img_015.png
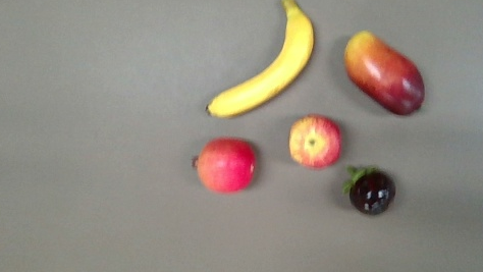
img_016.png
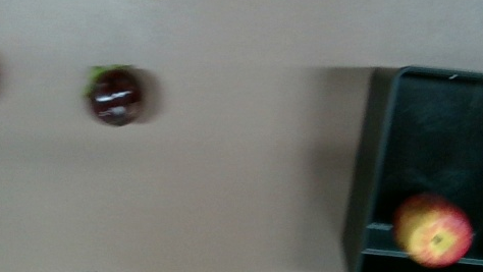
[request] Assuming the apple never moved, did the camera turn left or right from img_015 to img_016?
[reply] Left.
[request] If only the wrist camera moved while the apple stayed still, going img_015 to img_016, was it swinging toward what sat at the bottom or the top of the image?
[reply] The top.
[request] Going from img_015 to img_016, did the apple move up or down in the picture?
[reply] Down.
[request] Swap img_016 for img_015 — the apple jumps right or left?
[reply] Left.
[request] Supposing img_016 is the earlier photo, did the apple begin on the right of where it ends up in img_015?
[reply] Yes.
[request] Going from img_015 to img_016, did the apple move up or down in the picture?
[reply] Down.
